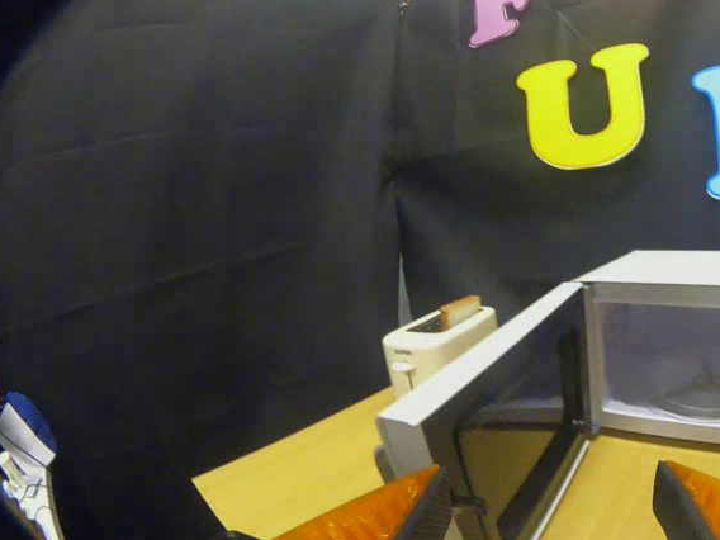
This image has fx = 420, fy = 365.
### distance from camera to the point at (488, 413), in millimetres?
I'd say 230 mm.

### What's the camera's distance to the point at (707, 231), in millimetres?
517 mm, roughly.

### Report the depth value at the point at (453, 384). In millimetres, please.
About 219 mm.

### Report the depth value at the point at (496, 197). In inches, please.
I'd estimate 35.6 in.

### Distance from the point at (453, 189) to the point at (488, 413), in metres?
roughly 0.859 m

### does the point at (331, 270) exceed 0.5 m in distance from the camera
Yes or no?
Yes

